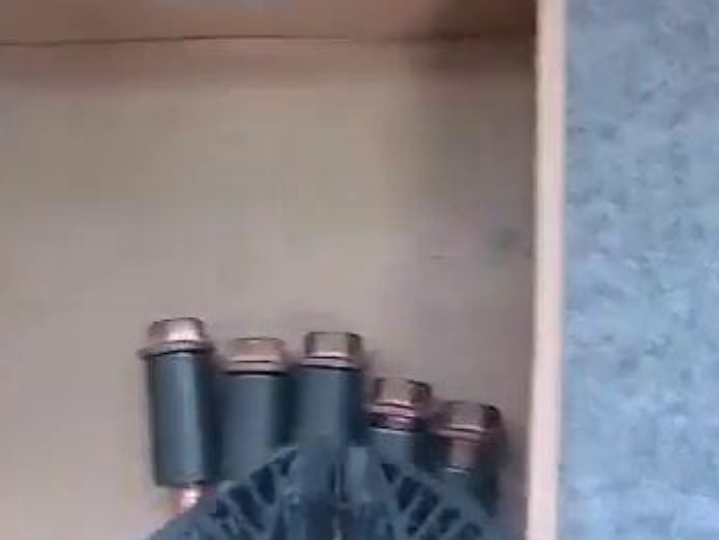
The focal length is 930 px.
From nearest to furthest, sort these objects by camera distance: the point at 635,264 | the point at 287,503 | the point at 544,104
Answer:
the point at 287,503
the point at 544,104
the point at 635,264

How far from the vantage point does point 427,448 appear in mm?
242

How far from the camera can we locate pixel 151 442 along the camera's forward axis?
0.260 meters

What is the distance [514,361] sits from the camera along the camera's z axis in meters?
0.255

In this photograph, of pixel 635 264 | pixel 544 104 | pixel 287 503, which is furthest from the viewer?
pixel 635 264

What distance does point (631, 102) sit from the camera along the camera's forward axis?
0.868 ft

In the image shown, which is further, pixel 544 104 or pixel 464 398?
pixel 464 398

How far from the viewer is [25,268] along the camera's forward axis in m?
0.305

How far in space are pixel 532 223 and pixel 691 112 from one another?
5.5 centimetres

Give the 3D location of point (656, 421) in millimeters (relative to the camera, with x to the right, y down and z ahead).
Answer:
(80, 41, 242)

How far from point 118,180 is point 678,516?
0.196 metres

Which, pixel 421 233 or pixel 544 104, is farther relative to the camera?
pixel 421 233

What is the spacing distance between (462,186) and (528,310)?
0.139ft

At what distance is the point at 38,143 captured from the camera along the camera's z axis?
314mm

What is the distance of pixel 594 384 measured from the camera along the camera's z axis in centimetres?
24.9

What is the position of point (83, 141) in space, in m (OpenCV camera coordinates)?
(-0.087, -0.041, 0.309)

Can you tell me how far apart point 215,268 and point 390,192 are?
5.8 cm

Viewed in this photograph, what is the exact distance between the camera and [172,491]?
0.264m

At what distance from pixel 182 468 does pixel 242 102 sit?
0.115 meters

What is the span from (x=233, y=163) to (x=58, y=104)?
0.065 metres

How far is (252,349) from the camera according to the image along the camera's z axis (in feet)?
0.855

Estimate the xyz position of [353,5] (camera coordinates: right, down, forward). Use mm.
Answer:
(-1, -75, 268)
